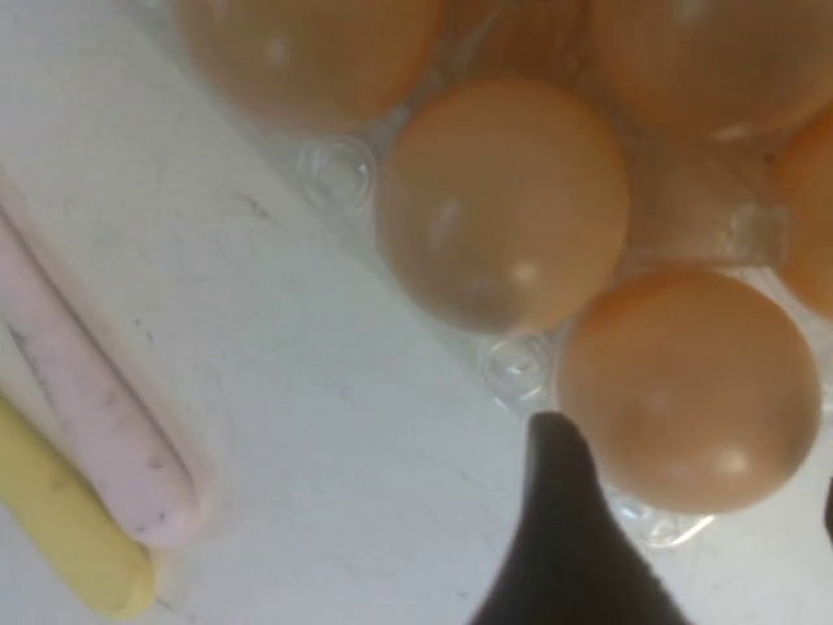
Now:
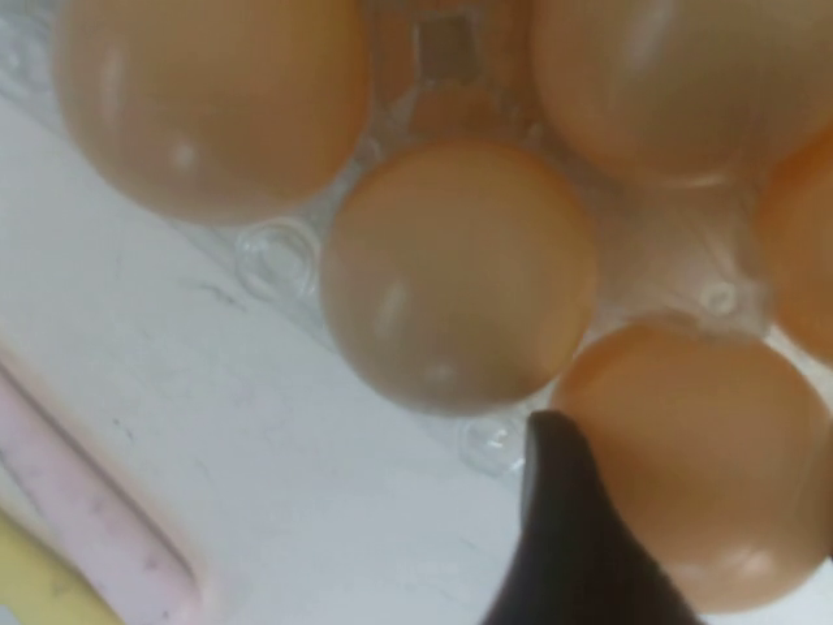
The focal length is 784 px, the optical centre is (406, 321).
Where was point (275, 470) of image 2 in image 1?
[286, 383]
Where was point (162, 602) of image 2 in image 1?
[160, 503]
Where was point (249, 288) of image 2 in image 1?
[284, 198]
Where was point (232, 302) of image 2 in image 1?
[266, 211]
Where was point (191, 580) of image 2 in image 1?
[191, 485]
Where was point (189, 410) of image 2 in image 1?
[210, 315]
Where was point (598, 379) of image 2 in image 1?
[620, 293]
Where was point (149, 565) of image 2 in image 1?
[151, 466]
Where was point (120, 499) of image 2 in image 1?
[131, 397]
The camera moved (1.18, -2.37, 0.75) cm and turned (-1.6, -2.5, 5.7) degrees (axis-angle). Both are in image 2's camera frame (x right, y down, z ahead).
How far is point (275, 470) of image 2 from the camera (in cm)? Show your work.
Same point in image 1: (286, 383)
Lens distortion: small
Without the rotation = (286, 383) rotated by (1.6, 2.5, -5.7) degrees = (327, 371)
Parallax in y = 371 − 470 = -99 px
Pixels from centre = 371 − 321 = 50 px
Depth = (focal length × move down − pixels from centre × move ahead) ÷ parallax = (784 × (-2.37) − 50 × 0.75) ÷ (-99) = (-1858.08 − 37.5) ÷ (-99) = -1895.58 ÷ (-99) = 19.1 cm
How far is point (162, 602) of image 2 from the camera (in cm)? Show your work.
Same point in image 1: (160, 503)
Lens distortion: small
Without the rotation = (160, 503) rotated by (1.6, 2.5, -5.7) degrees = (216, 499)
Parallax in y = 499 − 602 = -103 px
Pixels from centre = 499 − 321 = 178 px
Depth = (focal length × move down − pixels from centre × move ahead) ÷ parallax = (784 × (-2.37) − 178 × 0.75) ÷ (-103) = (-1858.08 − 133.5) ÷ (-103) = -1991.58 ÷ (-103) = 19.3 cm
